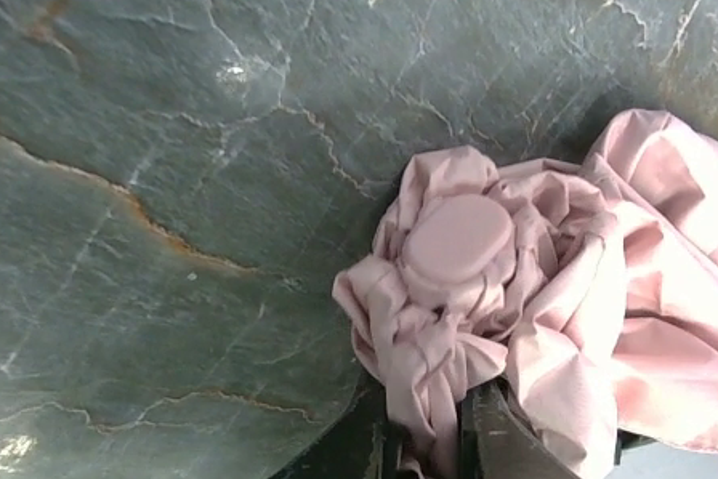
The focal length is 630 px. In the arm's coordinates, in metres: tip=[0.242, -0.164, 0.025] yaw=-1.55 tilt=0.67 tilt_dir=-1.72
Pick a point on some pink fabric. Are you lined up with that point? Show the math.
Pink fabric: at (588, 281)
Spot straight below the gripper: (379, 319)
Gap right in the image ≈ 0.032 m
Gap up in the image ≈ 0.028 m
Image right, in the arm's axes = (cos(yaw), sin(yaw)) = (cos(-1.55), sin(-1.55)) = (0.021, -1.000)
Image up, in the arm's axes = (-sin(yaw), cos(yaw)) = (1.000, 0.021)
Move = gap right · image right + gap up · image up = 0.032 · (0.021, -1.000) + 0.028 · (1.000, 0.021) = (0.029, -0.031) m
New position = tip + move = (0.242, -0.164) + (0.029, -0.031) = (0.271, -0.195) m
Distance to move = √(0.029² + (-0.031)²) = 0.042 m
Lined up (within 0.02 m)? 0.042 ≥ 0.02, so no
